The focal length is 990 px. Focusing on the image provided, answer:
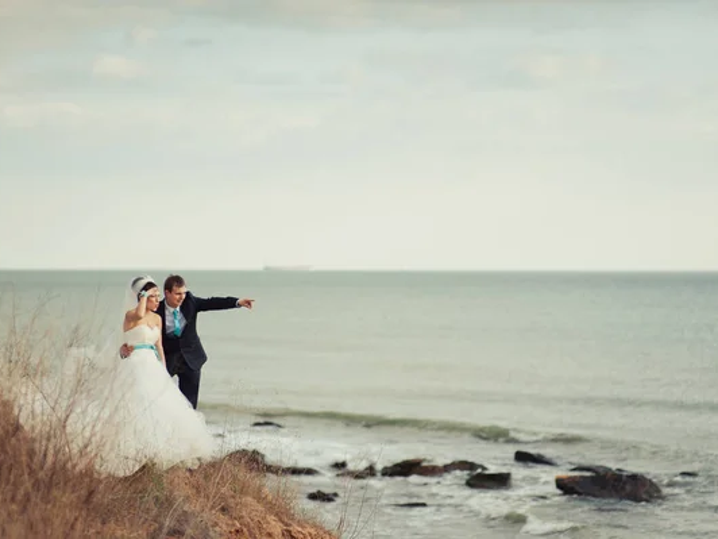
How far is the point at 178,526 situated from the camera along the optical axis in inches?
332

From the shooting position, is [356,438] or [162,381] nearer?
[162,381]

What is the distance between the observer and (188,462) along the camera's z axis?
33.1 ft

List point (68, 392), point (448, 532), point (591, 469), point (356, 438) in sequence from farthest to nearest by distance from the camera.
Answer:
point (356, 438) > point (591, 469) > point (448, 532) > point (68, 392)

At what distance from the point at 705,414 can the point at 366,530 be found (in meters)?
20.3

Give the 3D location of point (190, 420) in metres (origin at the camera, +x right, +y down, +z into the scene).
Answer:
(-1.74, 1.56, 10.27)

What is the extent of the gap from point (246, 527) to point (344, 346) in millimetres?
52381

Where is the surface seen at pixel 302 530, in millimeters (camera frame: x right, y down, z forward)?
(-560, 2605, 9924)

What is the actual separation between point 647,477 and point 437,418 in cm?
1099

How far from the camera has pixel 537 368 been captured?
48808mm

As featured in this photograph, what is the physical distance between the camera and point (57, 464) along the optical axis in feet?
23.6

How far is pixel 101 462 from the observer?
25.5 ft

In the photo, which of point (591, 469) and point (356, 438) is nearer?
point (591, 469)

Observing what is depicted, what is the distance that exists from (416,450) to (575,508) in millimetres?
6740

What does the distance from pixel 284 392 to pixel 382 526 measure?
21275 millimetres

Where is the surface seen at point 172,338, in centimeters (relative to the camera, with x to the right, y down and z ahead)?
(-213, 78, 1131)

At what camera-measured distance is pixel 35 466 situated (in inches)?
275

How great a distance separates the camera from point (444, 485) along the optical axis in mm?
19634

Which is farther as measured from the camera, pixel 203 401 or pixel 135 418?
pixel 203 401

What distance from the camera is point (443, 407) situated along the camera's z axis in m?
34.0

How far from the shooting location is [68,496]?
6.64 meters

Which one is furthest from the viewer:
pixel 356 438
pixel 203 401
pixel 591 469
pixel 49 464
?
pixel 203 401

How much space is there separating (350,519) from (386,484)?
360 centimetres
